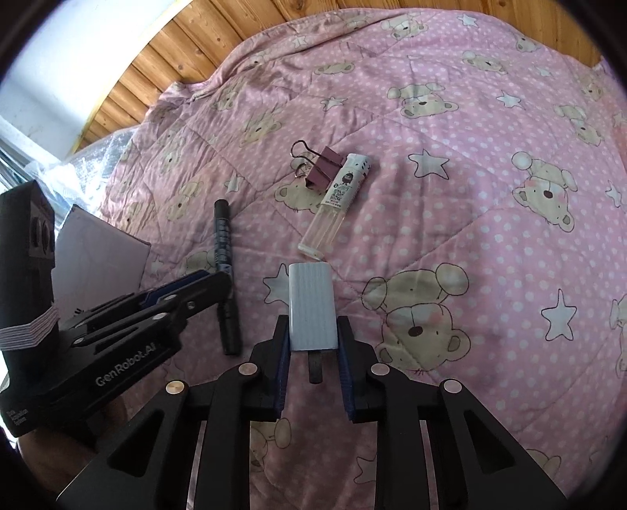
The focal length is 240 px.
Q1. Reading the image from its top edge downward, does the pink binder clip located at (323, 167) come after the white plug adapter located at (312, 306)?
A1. No

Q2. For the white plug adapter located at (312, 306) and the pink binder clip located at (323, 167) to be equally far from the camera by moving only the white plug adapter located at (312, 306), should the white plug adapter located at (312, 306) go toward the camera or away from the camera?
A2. Away from the camera

